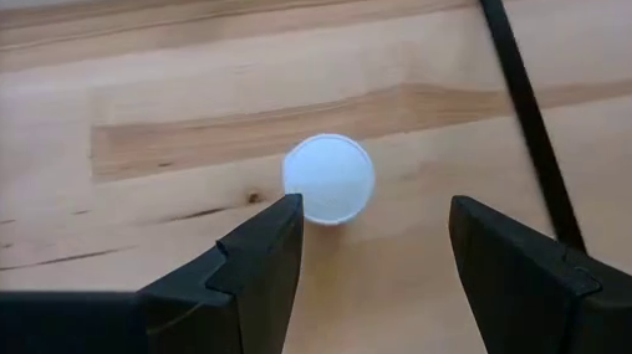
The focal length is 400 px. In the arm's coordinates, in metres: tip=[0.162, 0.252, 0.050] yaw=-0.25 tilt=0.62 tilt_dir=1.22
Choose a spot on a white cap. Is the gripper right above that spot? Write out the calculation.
White cap: at (329, 173)
Spot straight below the gripper: (358, 230)
Gap right in the image ≈ -0.014 m
Gap up in the image ≈ 0.012 m
Image right, in the arm's axes = (cos(yaw), sin(yaw)) = (cos(-0.25), sin(-0.25)) = (0.969, -0.247)
Image up, in the arm's axes = (-sin(yaw), cos(yaw)) = (0.247, 0.969)
Move = gap right * image right + gap up * image up = -0.014 * (0.969, -0.247) + 0.012 * (0.247, 0.969) = (-0.011, 0.015) m
Target = tip + move = (0.162, 0.252) + (-0.011, 0.015) = (0.151, 0.267) m
Length of the move = sqrt((-0.011)^2 + 0.015^2) = 0.019 m
Lined up (within 0.02 m)? 0.019 < 0.02, so yes
